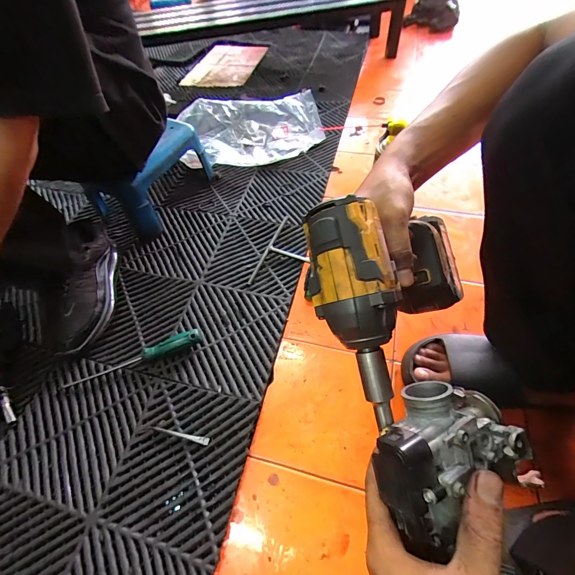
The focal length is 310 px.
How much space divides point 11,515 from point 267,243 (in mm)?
616

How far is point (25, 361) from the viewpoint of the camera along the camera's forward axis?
0.56 meters

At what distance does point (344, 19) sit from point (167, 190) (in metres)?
1.30

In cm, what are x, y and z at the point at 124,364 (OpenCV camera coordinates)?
(-29.0, 13.8, 54.3)

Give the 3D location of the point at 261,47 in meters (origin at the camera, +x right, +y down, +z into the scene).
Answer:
(-0.117, -1.101, 1.399)

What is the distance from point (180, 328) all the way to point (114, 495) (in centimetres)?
27.1

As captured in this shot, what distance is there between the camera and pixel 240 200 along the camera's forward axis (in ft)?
2.61

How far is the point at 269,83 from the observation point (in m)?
1.21

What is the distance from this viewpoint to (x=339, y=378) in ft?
1.71

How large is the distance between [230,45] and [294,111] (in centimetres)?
70.5

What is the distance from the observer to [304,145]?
2.917ft

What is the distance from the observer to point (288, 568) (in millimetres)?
387

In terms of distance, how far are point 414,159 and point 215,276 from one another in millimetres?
462

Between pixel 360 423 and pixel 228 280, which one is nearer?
pixel 360 423

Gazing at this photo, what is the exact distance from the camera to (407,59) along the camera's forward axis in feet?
4.37

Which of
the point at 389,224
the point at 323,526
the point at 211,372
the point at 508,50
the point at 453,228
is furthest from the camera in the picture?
the point at 453,228

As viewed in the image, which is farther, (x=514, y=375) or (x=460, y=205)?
(x=460, y=205)

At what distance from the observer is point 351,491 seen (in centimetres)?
42.7

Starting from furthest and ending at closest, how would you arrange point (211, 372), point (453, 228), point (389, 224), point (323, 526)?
point (453, 228) > point (211, 372) > point (323, 526) > point (389, 224)

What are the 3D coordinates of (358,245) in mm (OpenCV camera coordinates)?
(50, -30, 218)

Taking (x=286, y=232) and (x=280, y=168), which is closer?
(x=286, y=232)

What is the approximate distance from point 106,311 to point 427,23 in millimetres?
1707

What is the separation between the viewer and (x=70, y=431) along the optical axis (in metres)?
0.50
